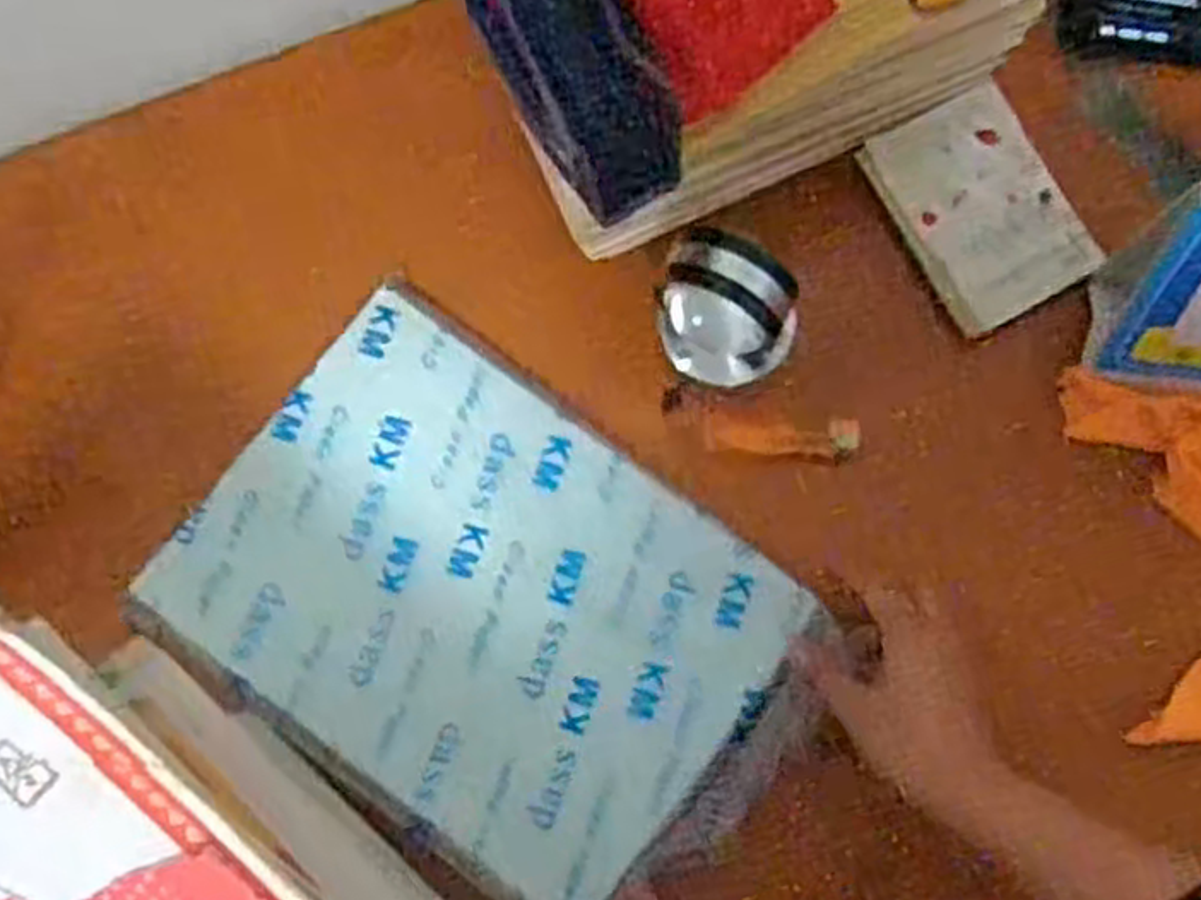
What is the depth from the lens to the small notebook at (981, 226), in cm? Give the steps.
Edges: (919, 115), (1040, 308)
Physical size across the line of sight ≈ 12.7 cm
Size in pixels = √((1040 − 919)² + (308 − 115)²) = 228 px
Focal length ≈ 1210 px
Distance from the camera = focal length × physical size ÷ size in pixels = 1210 × 12.7 ÷ 228 = 67.4 cm
